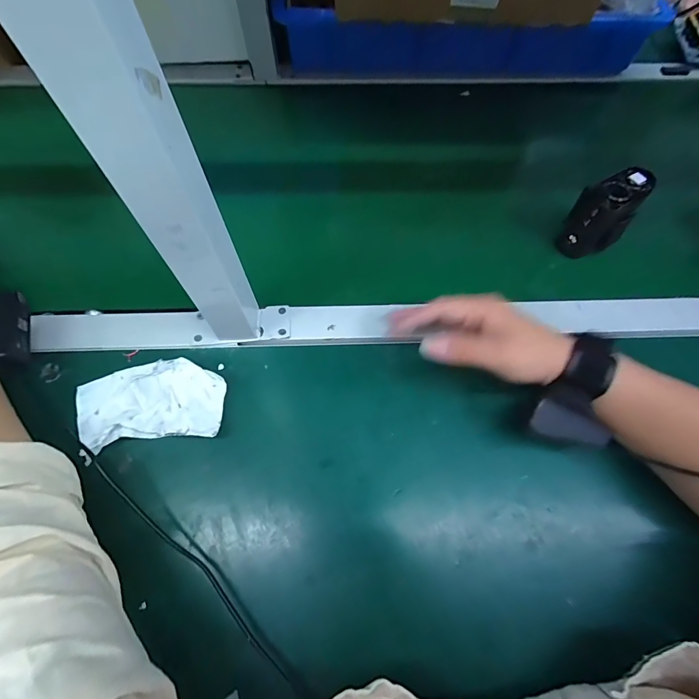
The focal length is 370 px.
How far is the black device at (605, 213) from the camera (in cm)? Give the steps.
Opposite edges: (635, 167), (571, 259)
Physical size ≈ 12.3 cm
Size in pixels = sqrt((635 - 571)^2 + (259 - 167)^2) = 112 px
Distance from the camera = focal length * physical size / size in pixels = 370 * 12.3 / 112 = 40.6 cm
